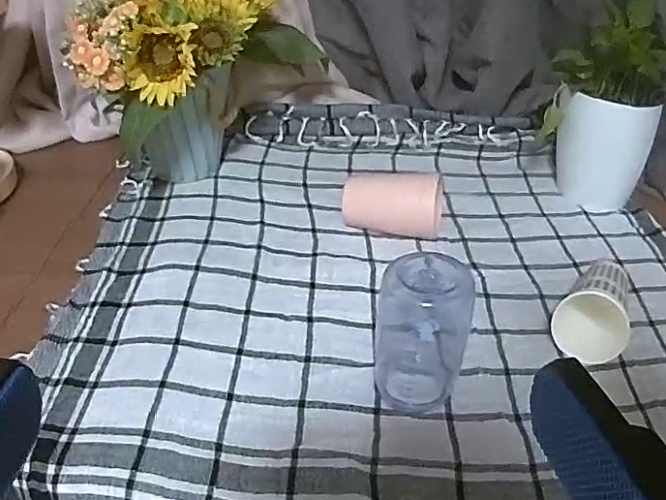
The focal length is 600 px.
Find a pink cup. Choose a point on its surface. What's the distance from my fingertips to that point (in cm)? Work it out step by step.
Where the fingertips would meet: pixel (284, 350), depth ~ 13.1 cm
Pink cup: pixel (402, 203), depth ~ 63.5 cm
Forward = object depth - fingertip depth = 63.5 - 13.1 = 50.4 cm
Right of the fingertips ~ 12.6 cm
Down from the fingertips ~ -2.5 cm
Distance = sqrt(forward**2 + right**2 + down**2) = sqrt(50.4**2 + 12.6**2 + (-2.5)**2) = 52.0 cm
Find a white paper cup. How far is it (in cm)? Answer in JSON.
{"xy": [590, 322], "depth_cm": 46.6}
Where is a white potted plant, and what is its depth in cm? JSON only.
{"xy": [607, 111], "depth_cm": 62.7}
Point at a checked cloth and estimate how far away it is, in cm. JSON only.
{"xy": [220, 435], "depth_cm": 43.1}
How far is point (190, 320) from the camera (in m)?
0.548
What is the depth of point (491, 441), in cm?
41.3
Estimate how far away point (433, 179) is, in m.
0.634
